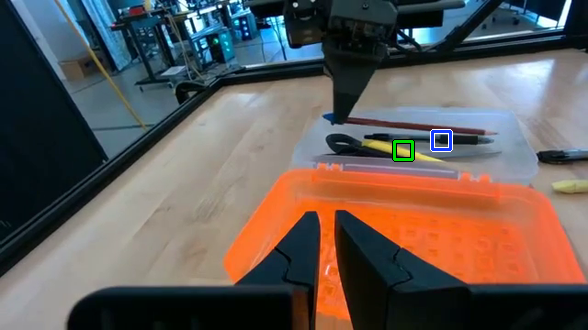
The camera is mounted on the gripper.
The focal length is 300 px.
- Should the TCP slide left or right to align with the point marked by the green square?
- Right.
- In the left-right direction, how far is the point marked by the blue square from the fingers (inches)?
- 6.3 in right.
